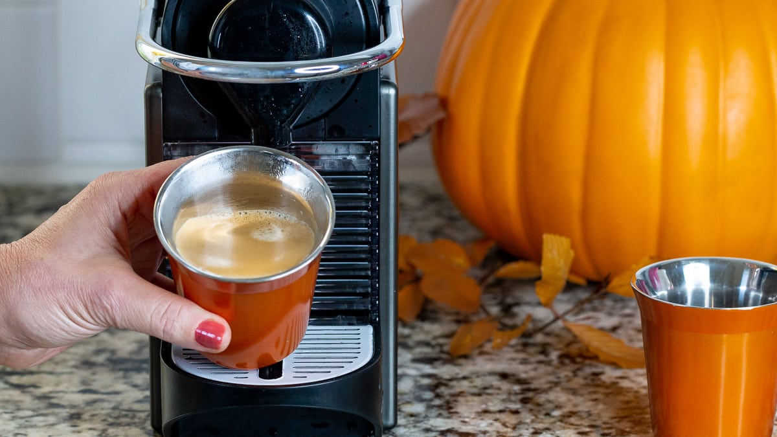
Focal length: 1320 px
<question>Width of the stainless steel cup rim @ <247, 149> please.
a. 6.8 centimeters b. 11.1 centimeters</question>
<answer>a</answer>
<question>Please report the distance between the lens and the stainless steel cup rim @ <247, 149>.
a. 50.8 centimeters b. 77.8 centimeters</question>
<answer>a</answer>
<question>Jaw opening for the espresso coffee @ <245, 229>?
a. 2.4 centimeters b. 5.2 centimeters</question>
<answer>b</answer>
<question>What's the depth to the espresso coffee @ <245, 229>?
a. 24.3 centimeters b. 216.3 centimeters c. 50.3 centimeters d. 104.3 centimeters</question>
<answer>c</answer>
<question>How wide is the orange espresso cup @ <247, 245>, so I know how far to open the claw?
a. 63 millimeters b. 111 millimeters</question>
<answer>a</answer>
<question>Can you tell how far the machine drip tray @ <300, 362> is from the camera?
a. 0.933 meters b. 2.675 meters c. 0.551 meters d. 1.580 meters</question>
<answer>c</answer>
